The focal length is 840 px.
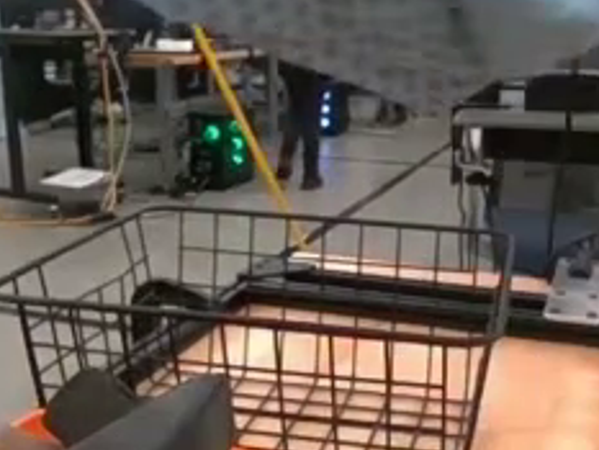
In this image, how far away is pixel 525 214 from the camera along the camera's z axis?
1.19 m

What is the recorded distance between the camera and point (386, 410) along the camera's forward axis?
579 mm

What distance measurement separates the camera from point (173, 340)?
69.1 cm

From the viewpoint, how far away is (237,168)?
16.668 ft

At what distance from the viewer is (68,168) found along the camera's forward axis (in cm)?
498.9

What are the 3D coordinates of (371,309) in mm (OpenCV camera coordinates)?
(69, 79, 767)

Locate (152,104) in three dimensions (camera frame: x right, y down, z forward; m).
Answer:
(-0.838, -0.705, 5.026)

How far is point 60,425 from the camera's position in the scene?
416mm

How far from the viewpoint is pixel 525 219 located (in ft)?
3.92

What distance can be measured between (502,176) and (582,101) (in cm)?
15.9

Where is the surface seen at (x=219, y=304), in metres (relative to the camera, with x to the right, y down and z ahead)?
(-0.070, 0.073, 0.772)

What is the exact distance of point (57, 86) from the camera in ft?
15.90

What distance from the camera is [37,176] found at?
190.18 inches
